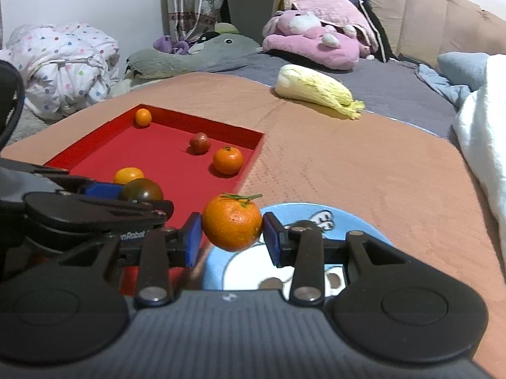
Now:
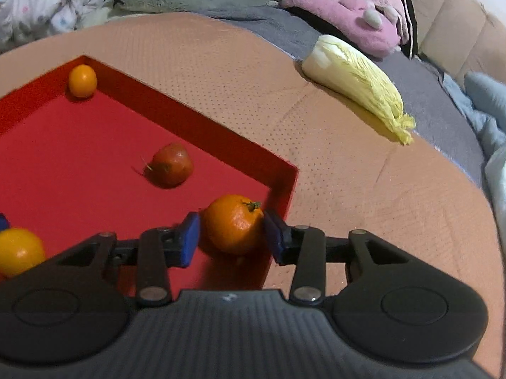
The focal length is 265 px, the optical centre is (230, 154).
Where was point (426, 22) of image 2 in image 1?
[398, 24]
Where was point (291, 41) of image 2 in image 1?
[268, 76]
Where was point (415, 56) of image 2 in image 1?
[390, 58]
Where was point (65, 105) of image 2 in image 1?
[134, 131]
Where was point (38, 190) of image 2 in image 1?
[132, 164]
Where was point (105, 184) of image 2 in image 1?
[167, 157]
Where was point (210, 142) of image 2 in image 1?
[218, 134]
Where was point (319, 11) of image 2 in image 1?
[290, 47]
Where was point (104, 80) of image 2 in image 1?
[155, 116]
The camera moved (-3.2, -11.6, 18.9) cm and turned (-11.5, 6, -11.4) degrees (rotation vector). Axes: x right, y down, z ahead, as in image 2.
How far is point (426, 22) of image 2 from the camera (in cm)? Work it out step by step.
Same point in image 1: (398, 24)
Lens distortion: too large to triangulate
Estimated depth: about 112.6 cm
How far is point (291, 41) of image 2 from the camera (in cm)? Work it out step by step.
Same point in image 1: (268, 76)
Lens distortion: too large to triangulate
Estimated depth: about 49.8 cm
